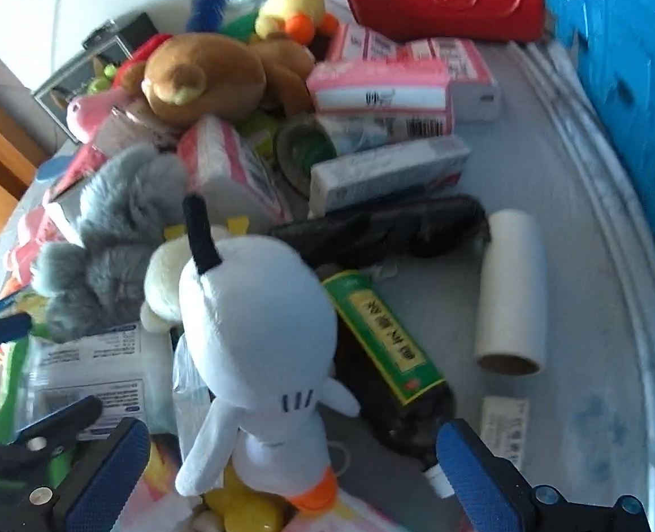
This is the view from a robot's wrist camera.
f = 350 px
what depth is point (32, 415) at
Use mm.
124 millimetres.
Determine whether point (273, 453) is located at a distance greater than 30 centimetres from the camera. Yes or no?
No.
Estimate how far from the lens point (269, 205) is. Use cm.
21.5 centimetres.
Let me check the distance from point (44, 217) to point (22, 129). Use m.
0.735 metres.
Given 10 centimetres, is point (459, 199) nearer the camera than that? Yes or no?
No.
